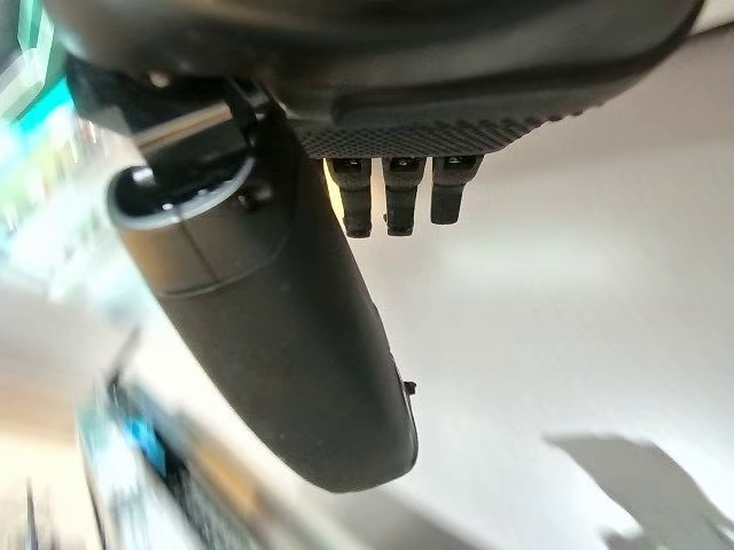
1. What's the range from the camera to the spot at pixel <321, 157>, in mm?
~84 mm
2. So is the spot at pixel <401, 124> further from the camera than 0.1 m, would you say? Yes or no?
No
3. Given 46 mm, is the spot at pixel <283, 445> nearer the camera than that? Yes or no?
No
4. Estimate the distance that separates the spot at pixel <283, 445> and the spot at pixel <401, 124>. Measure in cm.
~7.6 cm
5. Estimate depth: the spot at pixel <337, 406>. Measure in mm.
~79 mm
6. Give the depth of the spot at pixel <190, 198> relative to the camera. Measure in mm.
~52 mm
